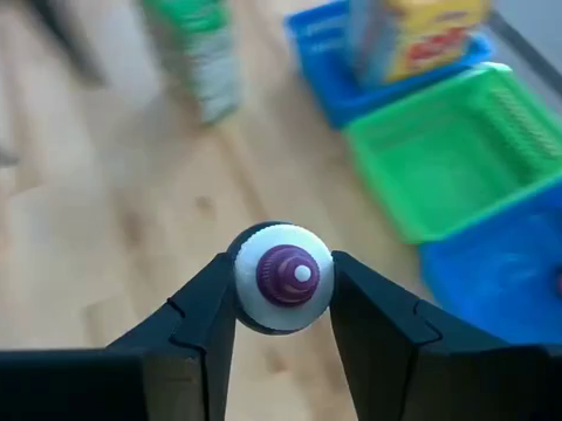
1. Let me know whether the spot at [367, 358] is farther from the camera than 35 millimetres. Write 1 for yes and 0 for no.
1
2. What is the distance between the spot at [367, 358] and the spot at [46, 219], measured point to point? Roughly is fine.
340 millimetres or so.
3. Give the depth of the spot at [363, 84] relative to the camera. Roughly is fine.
It's 373 millimetres away.
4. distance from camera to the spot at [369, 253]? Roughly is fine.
328 millimetres.
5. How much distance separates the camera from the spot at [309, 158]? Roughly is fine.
I'd say 362 millimetres.
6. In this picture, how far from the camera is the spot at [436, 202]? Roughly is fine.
Roughly 346 millimetres from the viewpoint.
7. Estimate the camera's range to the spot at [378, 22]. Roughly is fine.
Around 310 millimetres.
